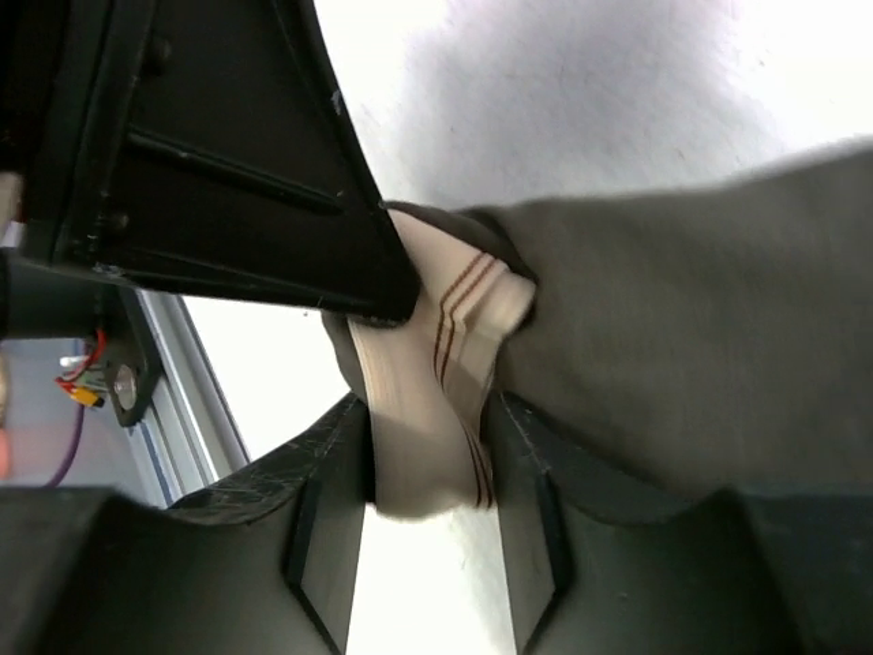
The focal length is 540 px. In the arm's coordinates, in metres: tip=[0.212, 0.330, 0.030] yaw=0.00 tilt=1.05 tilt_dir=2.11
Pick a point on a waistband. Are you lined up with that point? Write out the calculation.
Waistband: at (423, 396)
Where the gripper would land if lowered straight down: (423, 393)
Error right in the image ≈ 0.006 m
Error up in the image ≈ 0.000 m
Image right, in the arm's axes = (cos(yaw), sin(yaw)) = (cos(0.00), sin(0.00)) = (1.000, 0.000)
Image up, in the arm's axes = (-sin(yaw), cos(yaw)) = (0.000, 1.000)
Move = error right × image right + error up × image up = 0.006 × (1.000, 0.000) + 0.000 × (0.000, 1.000) = (0.006, 0.000) m
Goal = tip + move = (0.212, 0.330) + (0.006, 0.000) = (0.218, 0.330) m
Length of the move = √(0.006² + 0.000²) = 0.006 m
Lined up (within 0.02 m)? 0.006 < 0.02, so yes
